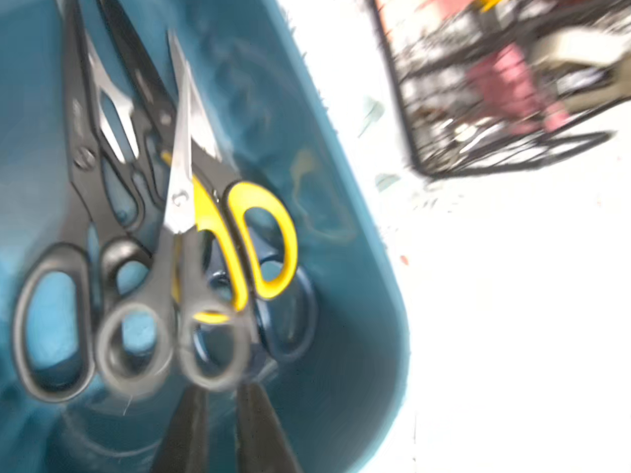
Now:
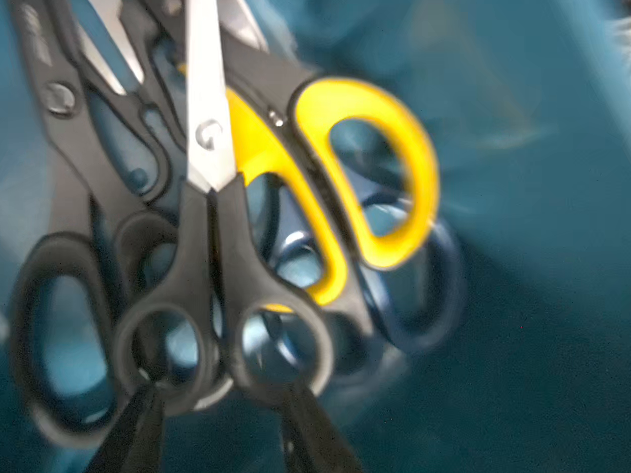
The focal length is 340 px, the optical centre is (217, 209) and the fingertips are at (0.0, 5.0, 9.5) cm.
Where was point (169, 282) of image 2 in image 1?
[146, 291]
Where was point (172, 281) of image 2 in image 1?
[148, 290]
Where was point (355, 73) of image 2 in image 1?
[262, 182]
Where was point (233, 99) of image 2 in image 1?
[194, 182]
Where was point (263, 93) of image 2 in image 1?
[210, 181]
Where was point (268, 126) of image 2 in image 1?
[211, 201]
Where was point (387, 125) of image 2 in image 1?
[276, 216]
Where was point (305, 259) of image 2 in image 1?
[224, 288]
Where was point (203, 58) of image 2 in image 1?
[181, 155]
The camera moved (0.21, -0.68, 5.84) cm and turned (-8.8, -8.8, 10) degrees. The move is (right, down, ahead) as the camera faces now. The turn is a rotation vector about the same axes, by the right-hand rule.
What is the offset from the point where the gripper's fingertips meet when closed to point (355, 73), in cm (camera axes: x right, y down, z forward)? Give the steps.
In image 1: (262, 182)
Lens distortion: small
With the camera's turn undone = (262, 182) rotated by (8.8, 8.8, -10) degrees = (308, 114)
Parallax in x = 308 - 355 = -47 px
Pixels from centre = 308 - 217 = 91 px
Depth = (focal length * move right - pixels from centre * move ahead) / parallax = (340 * 0.21 - 91 * 5.84) / (-47) = (71.4 - 531.44) / (-47) = -460.04 / (-47) = 9.8 cm
Right of the camera: about 4.0 cm
Down from the camera: about -3.7 cm
From the fingertips = (right, down, depth) - fingertips = (4.0, -3.7, 9.8) - (0.0, 5.0, 9.5) = (4.0, -8.7, 0.3) cm
If I closed now, would that point be between the fingertips? no
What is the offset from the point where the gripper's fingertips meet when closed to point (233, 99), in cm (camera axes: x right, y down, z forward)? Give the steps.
In image 1: (194, 182)
Lens distortion: small, but non-square pixels can throw off triangulation
Estimated depth: about 9.1 cm
Right of the camera: about 0.4 cm
Down from the camera: about -2.7 cm
From the fingertips = (right, down, depth) - fingertips = (0.4, -2.7, 9.1) - (0.0, 5.0, 9.5) = (0.4, -7.7, -0.4) cm
If I closed now, would that point be between the fingertips? no
